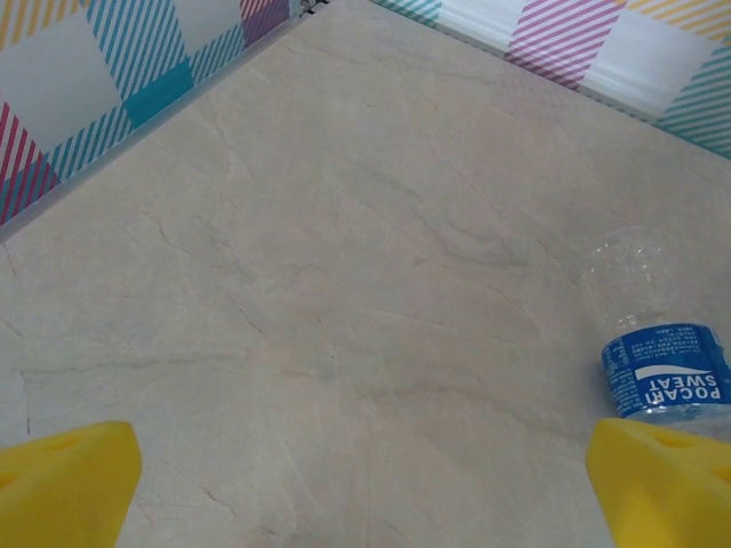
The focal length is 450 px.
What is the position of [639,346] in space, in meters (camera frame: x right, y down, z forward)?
(0.165, 0.042, 0.262)

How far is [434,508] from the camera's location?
0.25 m

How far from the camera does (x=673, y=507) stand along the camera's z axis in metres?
0.07

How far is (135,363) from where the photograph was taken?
28.0 centimetres

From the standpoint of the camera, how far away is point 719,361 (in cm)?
24.7

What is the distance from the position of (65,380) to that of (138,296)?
6.7 centimetres

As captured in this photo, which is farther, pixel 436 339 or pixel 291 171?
pixel 291 171

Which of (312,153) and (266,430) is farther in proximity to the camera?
(312,153)

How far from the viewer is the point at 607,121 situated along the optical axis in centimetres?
44.3

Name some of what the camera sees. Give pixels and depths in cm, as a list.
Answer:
- Pocari Sweat bottle (666, 371): 24.8 cm

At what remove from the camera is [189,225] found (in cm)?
33.7

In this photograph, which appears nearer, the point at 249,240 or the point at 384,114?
the point at 249,240

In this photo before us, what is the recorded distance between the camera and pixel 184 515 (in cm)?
24.1

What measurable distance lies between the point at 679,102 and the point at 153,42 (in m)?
0.51

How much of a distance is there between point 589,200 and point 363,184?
0.20 m

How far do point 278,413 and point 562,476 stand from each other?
0.18 m

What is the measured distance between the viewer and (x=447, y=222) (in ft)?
1.18

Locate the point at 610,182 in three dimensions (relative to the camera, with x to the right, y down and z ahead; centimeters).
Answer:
(22.7, -8.4, 40.1)
